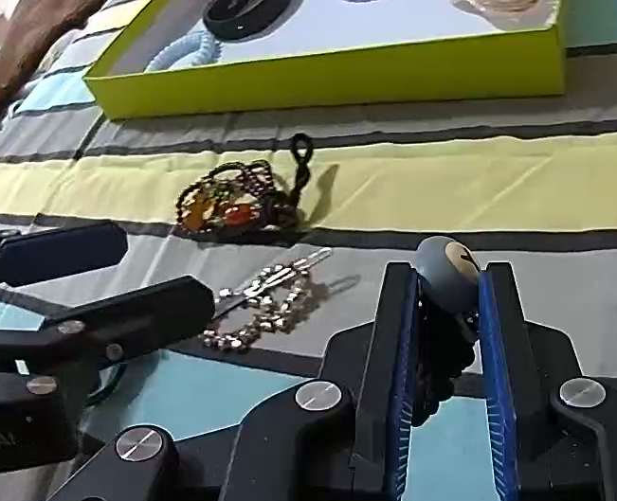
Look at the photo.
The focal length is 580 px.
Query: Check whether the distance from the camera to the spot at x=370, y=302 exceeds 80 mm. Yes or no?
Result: Yes
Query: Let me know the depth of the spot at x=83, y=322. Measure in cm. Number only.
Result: 15.4
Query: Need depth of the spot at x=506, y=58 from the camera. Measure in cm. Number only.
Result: 20.8
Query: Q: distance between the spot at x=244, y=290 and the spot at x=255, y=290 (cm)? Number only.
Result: 0.6
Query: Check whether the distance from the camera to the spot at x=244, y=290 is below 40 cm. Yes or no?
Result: Yes
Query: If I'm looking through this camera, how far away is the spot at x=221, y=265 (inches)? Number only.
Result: 9.4
